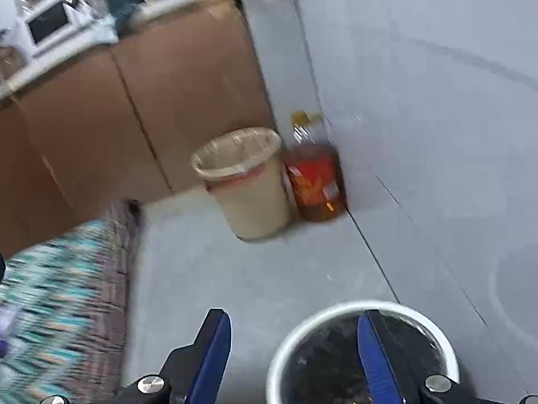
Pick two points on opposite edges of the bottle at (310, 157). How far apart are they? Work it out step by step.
Physical size ≈ 34.6 cm
Opposite edges: (299, 111), (326, 220)
Size in the image = √((326 - 299)² + (220 - 111)²) = 112 px
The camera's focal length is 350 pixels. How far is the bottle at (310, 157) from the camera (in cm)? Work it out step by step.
Depth = focal length · physical size / size in the image = 350 · 34.6 / 112 = 108.1 cm
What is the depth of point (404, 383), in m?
0.079
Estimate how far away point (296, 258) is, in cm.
100.0
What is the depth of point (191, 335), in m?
0.856
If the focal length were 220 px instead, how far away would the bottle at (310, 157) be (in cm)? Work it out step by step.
Depth = focal length · physical size / size in the image = 220 · 34.6 / 112 = 68.0 cm
